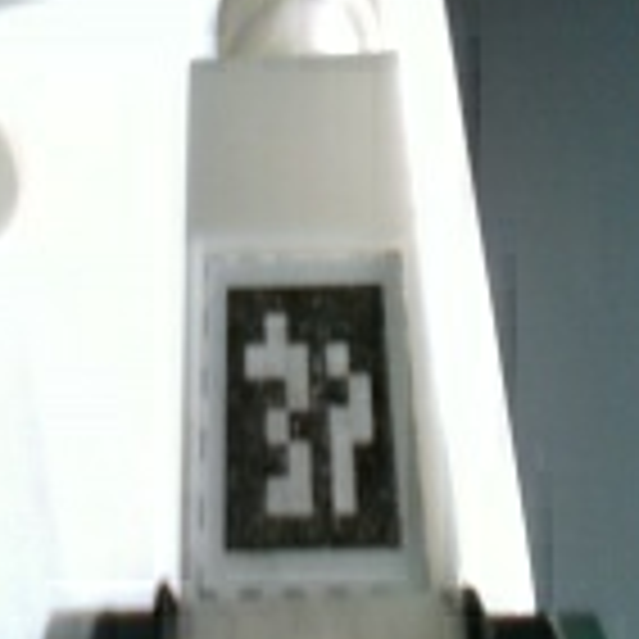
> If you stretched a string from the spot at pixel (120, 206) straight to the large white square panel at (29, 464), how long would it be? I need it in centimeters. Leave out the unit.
5.3
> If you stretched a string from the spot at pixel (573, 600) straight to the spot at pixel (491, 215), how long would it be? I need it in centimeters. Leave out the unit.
9.5
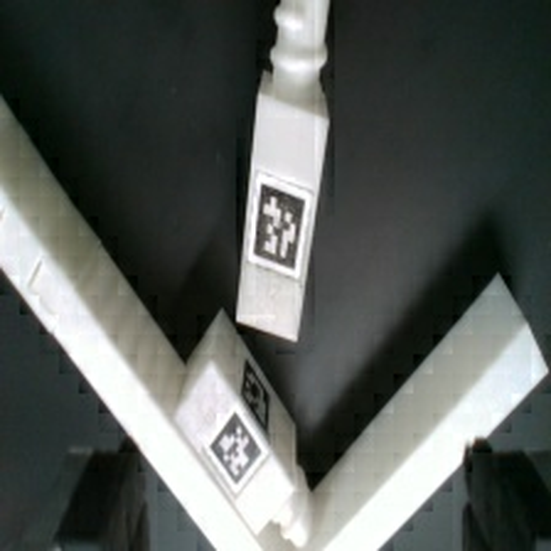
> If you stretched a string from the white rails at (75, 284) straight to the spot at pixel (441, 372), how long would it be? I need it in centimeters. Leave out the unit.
18.6
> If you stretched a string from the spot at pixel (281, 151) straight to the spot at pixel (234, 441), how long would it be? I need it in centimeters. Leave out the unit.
9.0
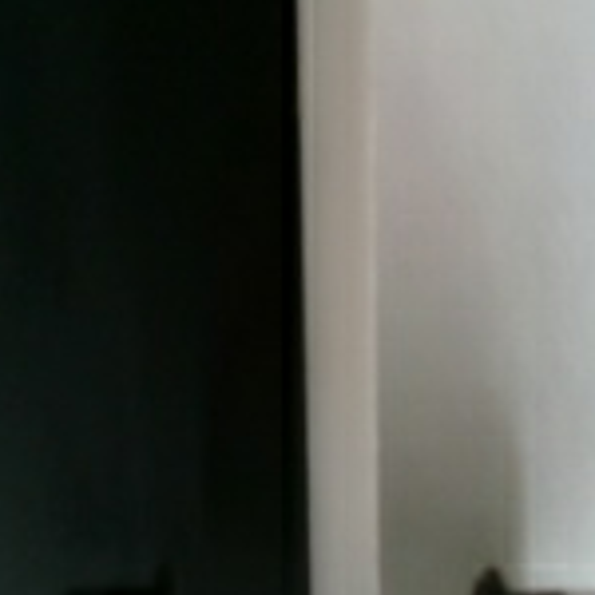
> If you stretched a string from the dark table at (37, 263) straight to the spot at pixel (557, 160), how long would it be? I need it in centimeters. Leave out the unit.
7.1
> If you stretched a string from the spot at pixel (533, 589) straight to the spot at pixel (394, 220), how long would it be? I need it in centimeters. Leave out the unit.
3.6
